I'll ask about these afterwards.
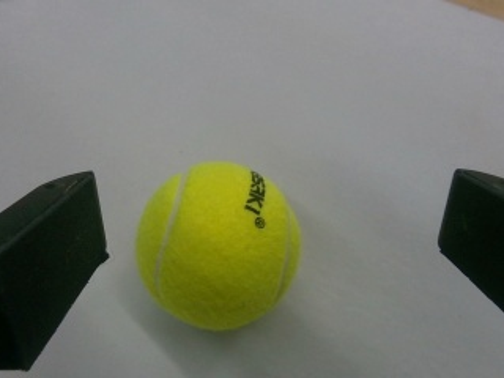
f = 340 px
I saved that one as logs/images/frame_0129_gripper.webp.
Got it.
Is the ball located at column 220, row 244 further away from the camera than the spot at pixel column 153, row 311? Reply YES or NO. NO
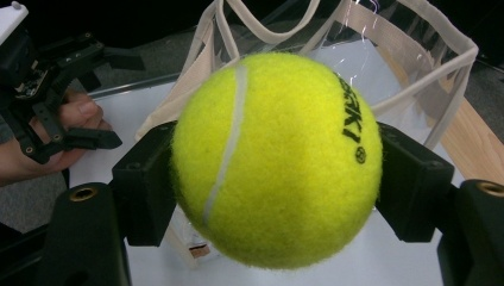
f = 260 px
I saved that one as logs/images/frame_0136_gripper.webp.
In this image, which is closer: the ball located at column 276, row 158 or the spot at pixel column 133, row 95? the ball located at column 276, row 158
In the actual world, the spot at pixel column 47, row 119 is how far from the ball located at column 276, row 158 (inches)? 10.0 in
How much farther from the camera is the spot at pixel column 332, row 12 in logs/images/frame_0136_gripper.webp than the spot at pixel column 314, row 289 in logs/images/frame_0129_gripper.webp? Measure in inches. 5.6 in
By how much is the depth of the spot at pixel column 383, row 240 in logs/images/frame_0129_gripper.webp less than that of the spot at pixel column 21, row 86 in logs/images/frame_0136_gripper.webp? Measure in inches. 2.2 in
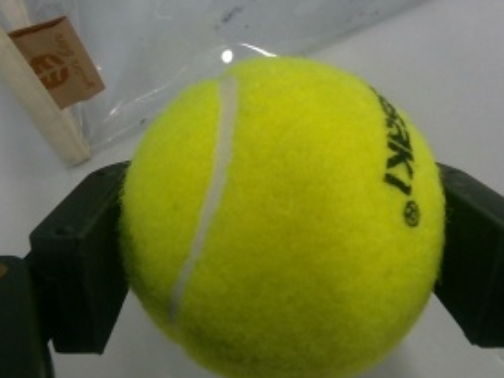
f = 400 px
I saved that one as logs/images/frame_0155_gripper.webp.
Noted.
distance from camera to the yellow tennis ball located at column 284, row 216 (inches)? 2.5 in
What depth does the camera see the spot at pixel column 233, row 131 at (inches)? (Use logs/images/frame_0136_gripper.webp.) 2.6 in
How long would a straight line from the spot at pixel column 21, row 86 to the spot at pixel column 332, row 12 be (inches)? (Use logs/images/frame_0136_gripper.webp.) 13.2 in
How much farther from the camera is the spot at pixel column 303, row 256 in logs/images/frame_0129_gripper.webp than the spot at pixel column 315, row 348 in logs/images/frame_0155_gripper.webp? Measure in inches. 4.4 in
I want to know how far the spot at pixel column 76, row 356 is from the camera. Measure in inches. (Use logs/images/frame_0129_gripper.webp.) 5.8 in
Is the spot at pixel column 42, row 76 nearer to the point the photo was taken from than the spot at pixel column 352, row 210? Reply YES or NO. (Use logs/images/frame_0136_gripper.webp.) NO
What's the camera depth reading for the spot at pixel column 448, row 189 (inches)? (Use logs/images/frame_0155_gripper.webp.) 3.4 in
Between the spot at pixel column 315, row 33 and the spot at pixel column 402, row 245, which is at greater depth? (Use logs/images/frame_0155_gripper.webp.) the spot at pixel column 315, row 33
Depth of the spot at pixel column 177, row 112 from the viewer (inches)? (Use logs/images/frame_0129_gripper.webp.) 9.2 in
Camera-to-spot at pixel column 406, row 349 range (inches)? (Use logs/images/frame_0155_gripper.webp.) 5.2 in
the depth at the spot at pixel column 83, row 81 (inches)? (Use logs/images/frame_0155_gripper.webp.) 5.4 in
